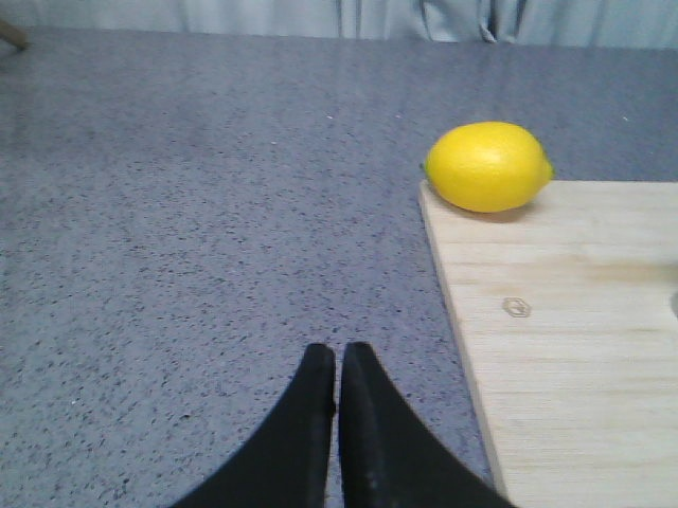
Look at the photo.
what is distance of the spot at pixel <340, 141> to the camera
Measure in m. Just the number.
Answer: 0.510
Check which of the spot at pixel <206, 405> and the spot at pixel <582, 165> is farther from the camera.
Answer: spot at pixel <582, 165>
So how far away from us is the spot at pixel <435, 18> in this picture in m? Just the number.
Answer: 0.689
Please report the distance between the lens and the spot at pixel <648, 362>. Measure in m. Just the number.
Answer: 0.312
